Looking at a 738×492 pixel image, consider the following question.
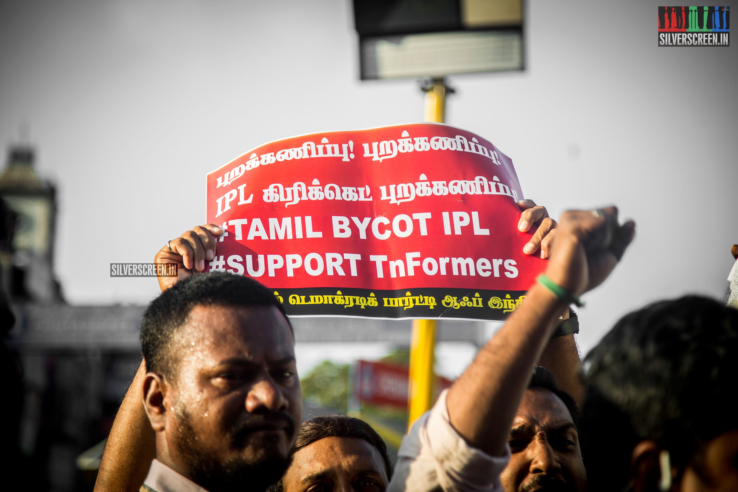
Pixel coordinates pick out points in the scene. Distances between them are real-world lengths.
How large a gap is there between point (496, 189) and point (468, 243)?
0.31 m

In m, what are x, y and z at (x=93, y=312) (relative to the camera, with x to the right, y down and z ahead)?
(-11.86, 2.84, 30.92)

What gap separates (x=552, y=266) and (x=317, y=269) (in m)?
1.48

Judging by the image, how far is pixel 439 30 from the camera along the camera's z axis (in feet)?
12.9

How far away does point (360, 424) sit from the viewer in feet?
10.1

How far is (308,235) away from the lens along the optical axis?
9.90 feet

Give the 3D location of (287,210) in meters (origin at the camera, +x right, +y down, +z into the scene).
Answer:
(-0.35, -0.15, 3.08)

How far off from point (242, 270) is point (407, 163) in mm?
860

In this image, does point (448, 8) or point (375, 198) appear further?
point (448, 8)

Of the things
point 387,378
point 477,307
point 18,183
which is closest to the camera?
point 477,307

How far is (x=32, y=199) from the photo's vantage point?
5184 centimetres

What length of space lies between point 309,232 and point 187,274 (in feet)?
1.80

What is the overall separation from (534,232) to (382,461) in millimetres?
1146

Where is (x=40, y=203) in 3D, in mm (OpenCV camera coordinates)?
(-23720, -3090, 51844)

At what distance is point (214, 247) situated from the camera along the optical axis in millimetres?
2885

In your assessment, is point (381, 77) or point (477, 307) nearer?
point (477, 307)

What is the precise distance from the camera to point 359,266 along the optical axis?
9.68ft

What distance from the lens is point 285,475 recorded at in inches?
113

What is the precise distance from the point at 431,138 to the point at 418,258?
2.05 ft

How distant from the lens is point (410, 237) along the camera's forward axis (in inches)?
117

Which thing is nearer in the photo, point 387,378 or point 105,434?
point 387,378

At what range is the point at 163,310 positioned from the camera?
2057mm

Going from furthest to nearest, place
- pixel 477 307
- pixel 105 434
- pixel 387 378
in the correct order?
1. pixel 105 434
2. pixel 387 378
3. pixel 477 307
